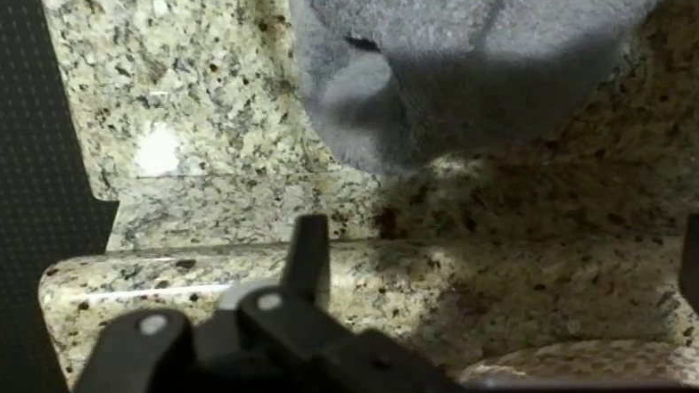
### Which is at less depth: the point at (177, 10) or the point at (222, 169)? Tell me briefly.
the point at (177, 10)

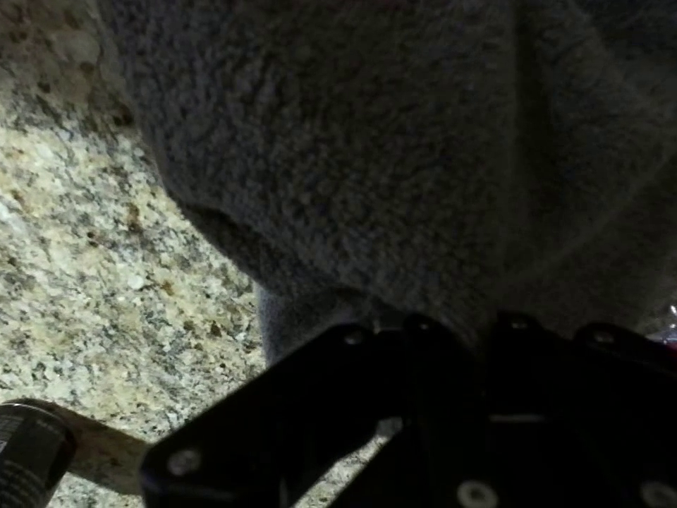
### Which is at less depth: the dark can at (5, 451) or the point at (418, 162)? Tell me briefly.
the point at (418, 162)

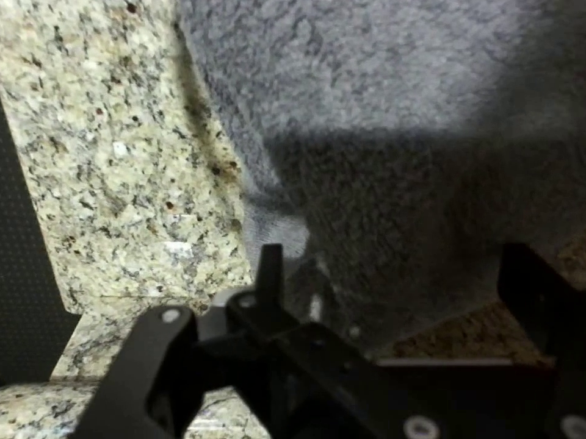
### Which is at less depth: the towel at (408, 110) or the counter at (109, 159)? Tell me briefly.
the towel

